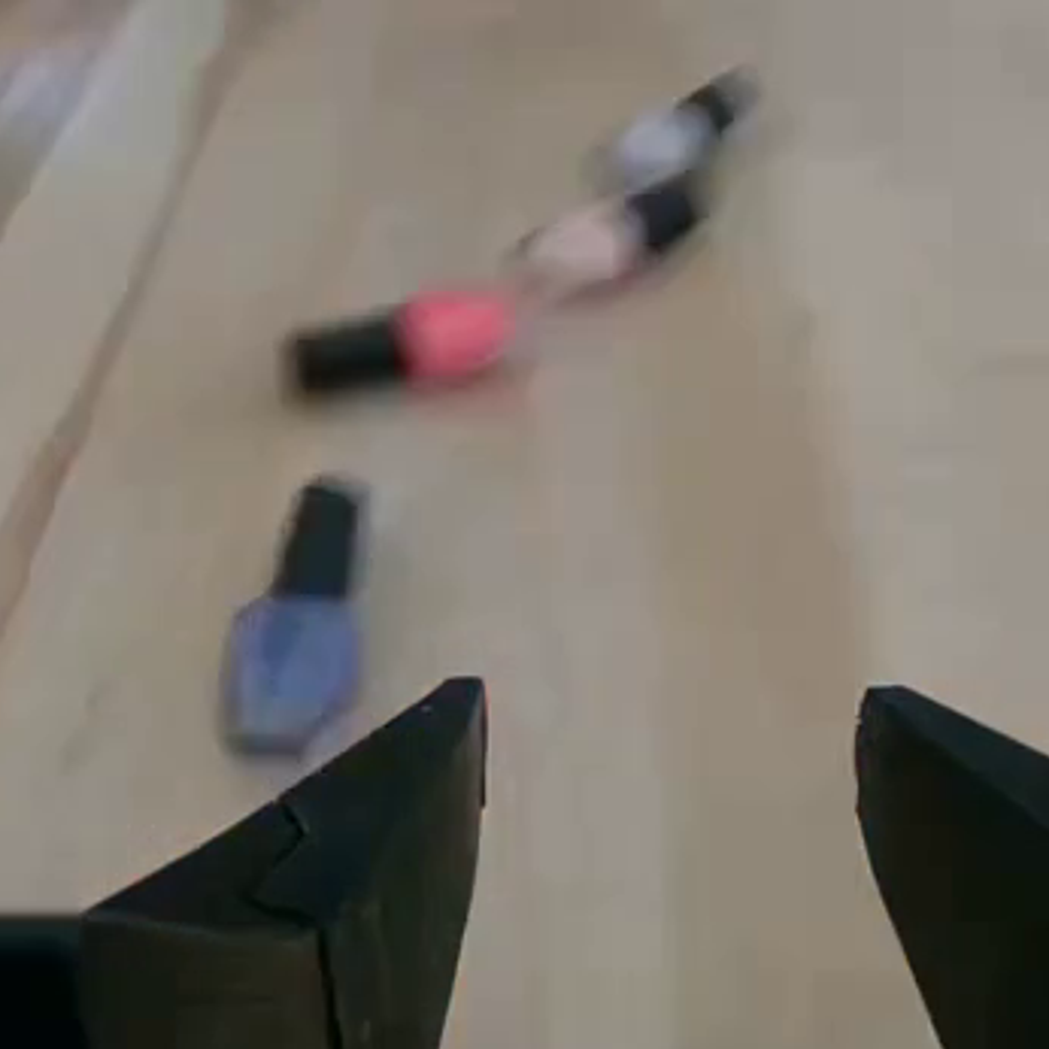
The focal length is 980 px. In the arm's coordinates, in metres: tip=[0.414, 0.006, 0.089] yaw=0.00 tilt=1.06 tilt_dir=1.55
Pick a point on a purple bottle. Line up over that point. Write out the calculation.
Purple bottle: pixel (298, 632)
Where the gripper would land: (613, 966)
Gap right in the image ~ -0.063 m
Gap up in the image ~ 0.057 m
Image right, in the arm's axes = (cos(yaw), sin(yaw)) = (cos(0.00), sin(0.00)) = (1.000, 0.000)
Image up, in the arm's axes = (-sin(yaw), cos(yaw)) = (0.000, 1.000)
Move = gap right * image right + gap up * image up = -0.063 * (1.000, 0.000) + 0.057 * (0.000, 1.000) = (-0.063, 0.057) m
New position = tip + move = (0.414, 0.006) + (-0.063, 0.057) = (0.351, 0.063) m
Distance to move = sqrt((-0.063)**2 + 0.057**2) = 0.085 m
Lined up before the move (within 0.02 m)? 0.085 >= 0.02, so no
